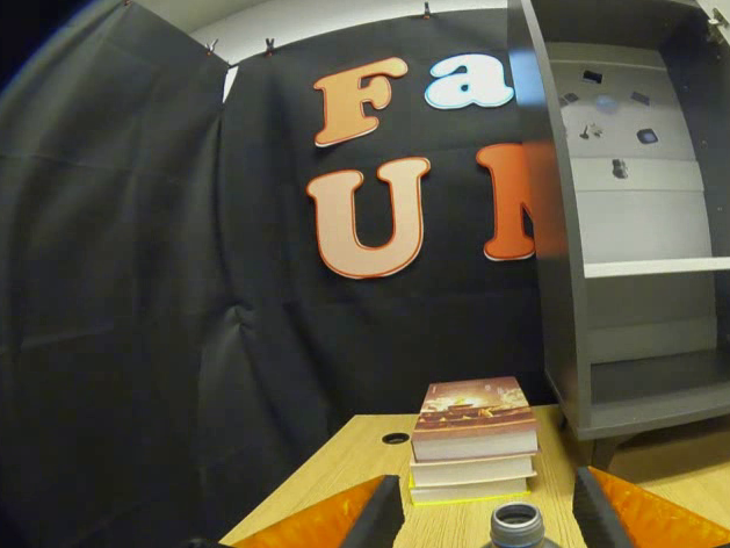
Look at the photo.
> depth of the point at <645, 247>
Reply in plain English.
Along the camera's viewing axis, the point at <645, 247> is 54.2 centimetres out.
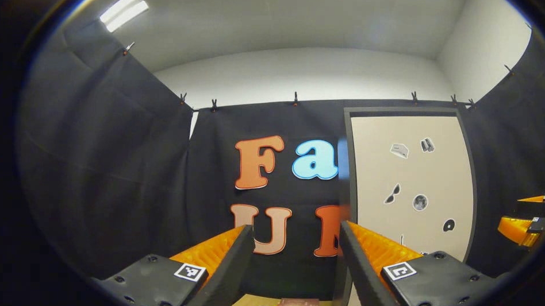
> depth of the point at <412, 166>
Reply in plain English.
Along the camera's viewing axis, the point at <412, 166> is 34.5 centimetres out.
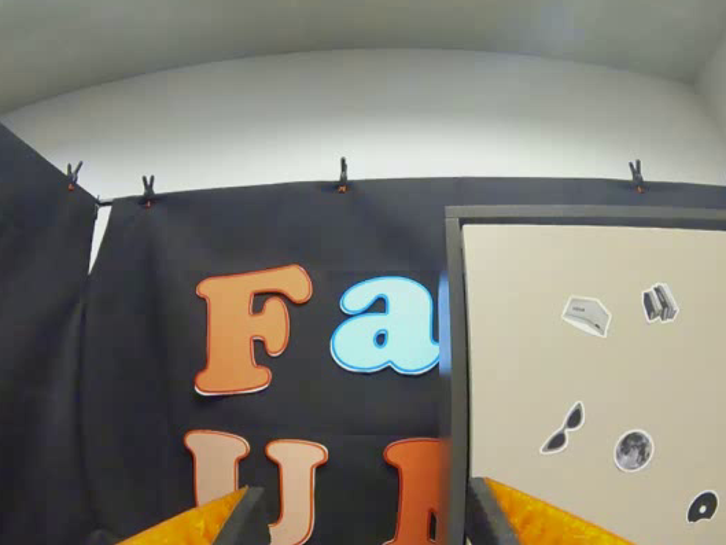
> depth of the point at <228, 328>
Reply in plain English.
Along the camera's viewing axis, the point at <228, 328> is 91.6 centimetres out.
